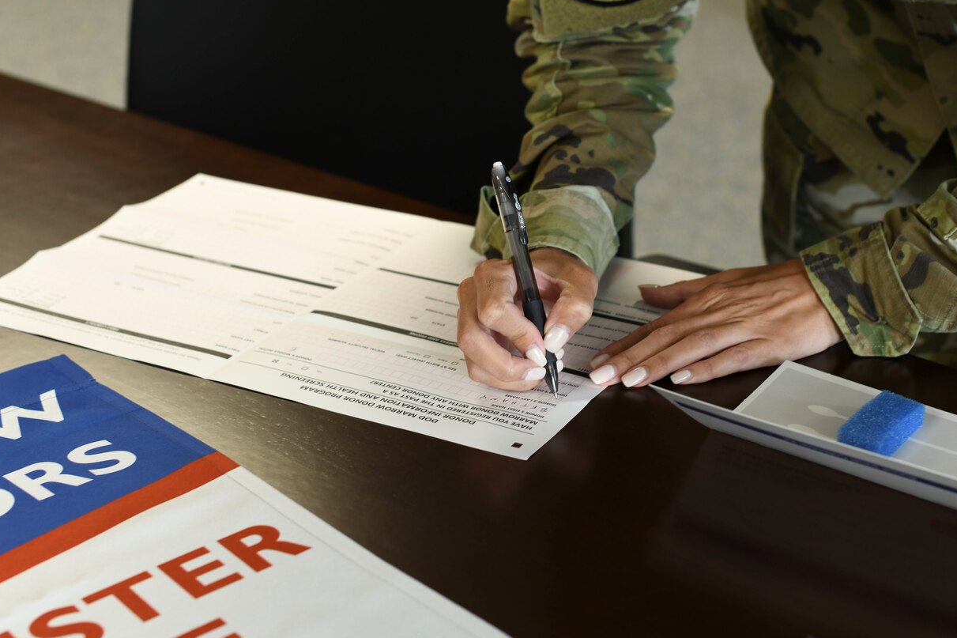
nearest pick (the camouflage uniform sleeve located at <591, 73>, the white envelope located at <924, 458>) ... white envelope
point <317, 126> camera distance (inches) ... 56.4
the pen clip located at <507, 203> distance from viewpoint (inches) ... 40.7
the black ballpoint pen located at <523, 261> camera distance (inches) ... 40.6
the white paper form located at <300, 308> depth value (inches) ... 43.3
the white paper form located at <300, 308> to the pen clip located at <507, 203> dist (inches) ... 5.9
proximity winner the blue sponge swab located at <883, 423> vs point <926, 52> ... blue sponge swab located at <883, 423>
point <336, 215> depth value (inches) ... 48.1
